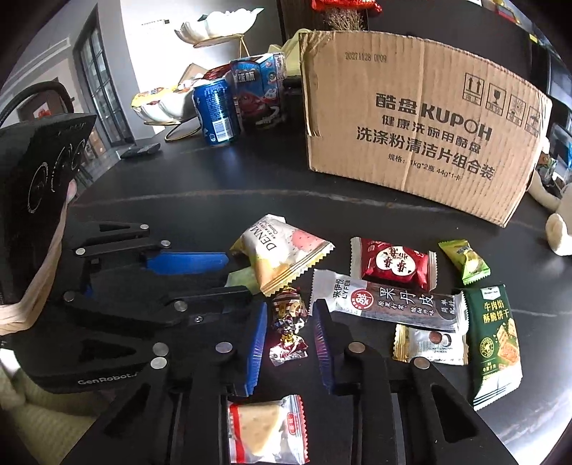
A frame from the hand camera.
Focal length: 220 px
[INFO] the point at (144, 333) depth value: 7.6 centimetres
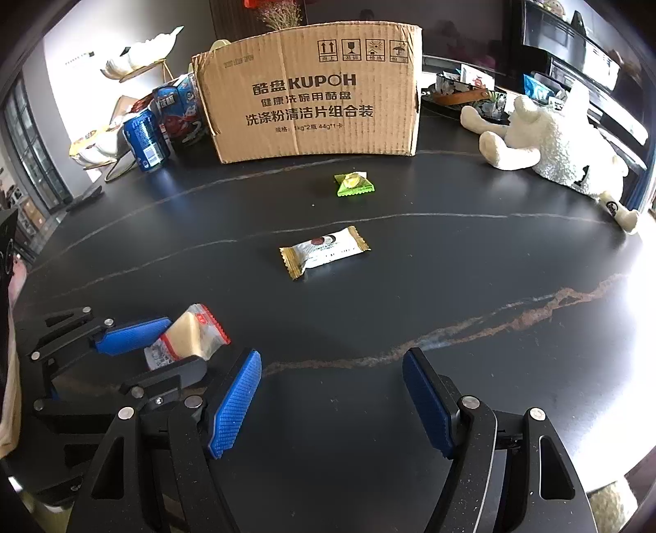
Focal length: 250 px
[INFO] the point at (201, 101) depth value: 19.7 centimetres
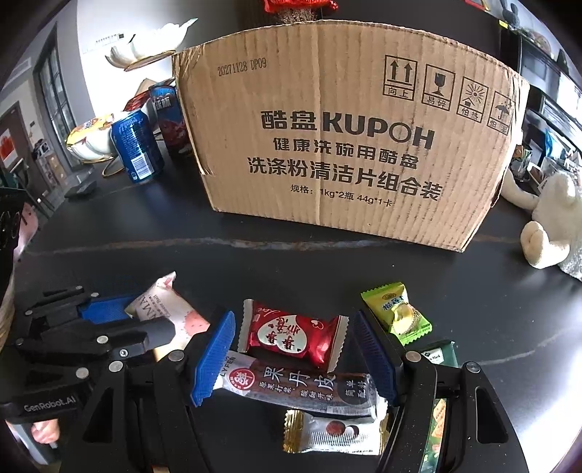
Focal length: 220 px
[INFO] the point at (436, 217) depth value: 13.4 centimetres
